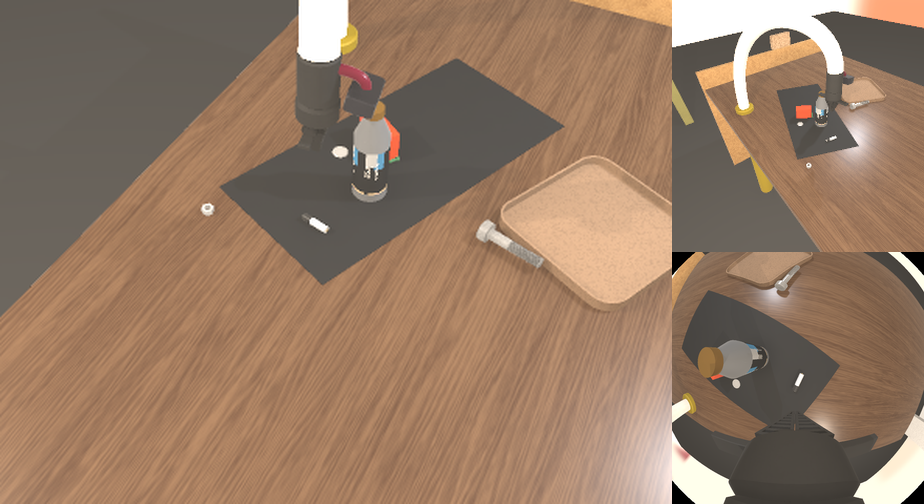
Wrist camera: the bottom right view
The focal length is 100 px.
Pick the nearer of the bottle at (731, 359) and the spot at pixel (811, 342).

The bottle at (731, 359) is closer to the camera.

Is it the bolt at (783, 284) or the spot at pixel (734, 332) that's closer to the camera?

The bolt at (783, 284), by the look of it.

Depth reading at the spot at pixel (781, 412) in inches?

That's 10.1 in.

What is the depth value of the battery at (798, 382) in inches?

9.0 in.

Let me know the depth of the coin at (736, 383). [inches]

9.2 in from the camera.

Judge whether the spot at pixel (864, 318) lies more than 4 in away from the camera.

yes

How far are the coin at (736, 383) and the battery at (798, 382) from each other in inches?

Around 6.5 in, point to point.

Distance of the bolt at (783, 284) relative to the bottle at (731, 359) in inches?

~8.4 in

